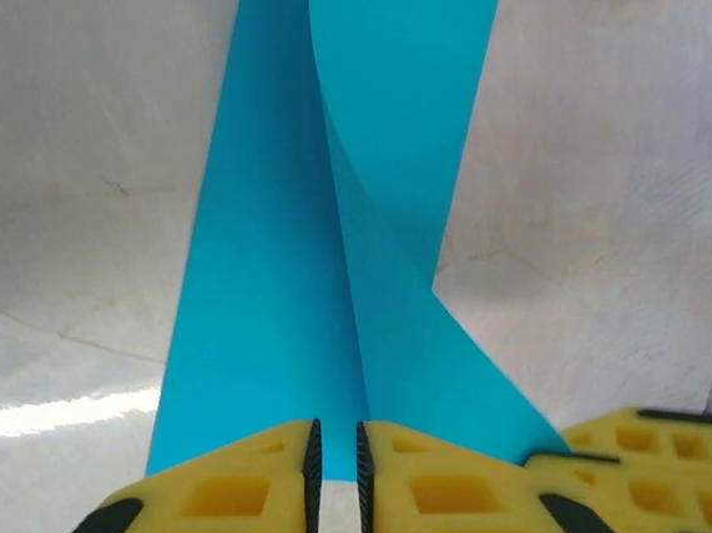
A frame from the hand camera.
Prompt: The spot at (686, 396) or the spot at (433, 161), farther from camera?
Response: The spot at (686, 396).

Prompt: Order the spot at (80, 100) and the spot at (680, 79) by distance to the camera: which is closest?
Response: The spot at (80, 100).

